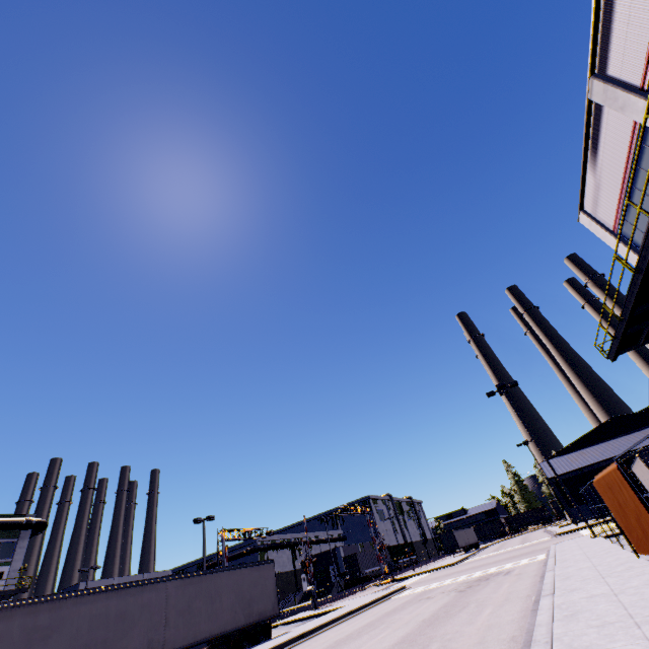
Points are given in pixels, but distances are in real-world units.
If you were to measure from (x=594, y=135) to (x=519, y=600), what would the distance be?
19.3 m

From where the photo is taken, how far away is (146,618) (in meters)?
14.1

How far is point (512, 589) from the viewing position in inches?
492

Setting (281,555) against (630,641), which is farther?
(281,555)

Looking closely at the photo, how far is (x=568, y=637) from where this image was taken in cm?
523

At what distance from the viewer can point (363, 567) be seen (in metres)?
49.8

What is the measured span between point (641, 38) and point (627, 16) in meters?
0.87

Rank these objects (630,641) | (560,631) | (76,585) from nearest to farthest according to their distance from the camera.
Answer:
(630,641), (560,631), (76,585)

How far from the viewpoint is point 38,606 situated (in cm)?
1168

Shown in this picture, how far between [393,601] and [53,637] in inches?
684

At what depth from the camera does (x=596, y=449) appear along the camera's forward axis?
4431 centimetres

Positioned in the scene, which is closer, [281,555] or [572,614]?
[572,614]

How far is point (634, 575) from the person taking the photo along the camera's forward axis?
25.7 feet

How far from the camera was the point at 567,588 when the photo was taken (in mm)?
8539

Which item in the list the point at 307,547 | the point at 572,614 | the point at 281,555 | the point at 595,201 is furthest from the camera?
the point at 281,555

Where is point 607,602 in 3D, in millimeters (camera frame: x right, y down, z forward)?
(5565, 5465, 6371)

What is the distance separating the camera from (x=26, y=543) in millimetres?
34844

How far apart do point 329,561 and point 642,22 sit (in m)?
77.0

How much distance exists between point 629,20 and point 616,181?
6.76 m

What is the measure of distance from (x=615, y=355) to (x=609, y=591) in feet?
48.6

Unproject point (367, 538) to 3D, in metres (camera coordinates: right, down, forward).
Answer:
(10.09, 50.23, 76.00)

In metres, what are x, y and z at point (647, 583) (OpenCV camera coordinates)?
(6.83, 5.48, 6.86)

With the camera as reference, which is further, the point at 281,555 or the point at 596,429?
the point at 281,555
